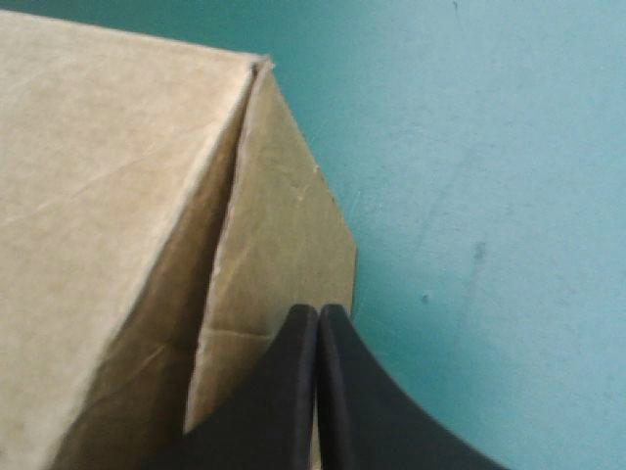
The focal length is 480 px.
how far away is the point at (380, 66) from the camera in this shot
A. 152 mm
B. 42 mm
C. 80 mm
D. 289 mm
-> D
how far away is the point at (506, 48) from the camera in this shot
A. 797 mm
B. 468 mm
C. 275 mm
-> C
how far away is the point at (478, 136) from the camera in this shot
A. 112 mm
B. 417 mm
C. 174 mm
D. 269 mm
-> D
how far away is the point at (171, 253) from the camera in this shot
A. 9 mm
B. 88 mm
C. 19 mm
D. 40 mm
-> B
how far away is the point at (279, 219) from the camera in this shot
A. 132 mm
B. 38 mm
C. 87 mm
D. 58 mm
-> A
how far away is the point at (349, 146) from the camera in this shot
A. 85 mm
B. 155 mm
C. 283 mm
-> C
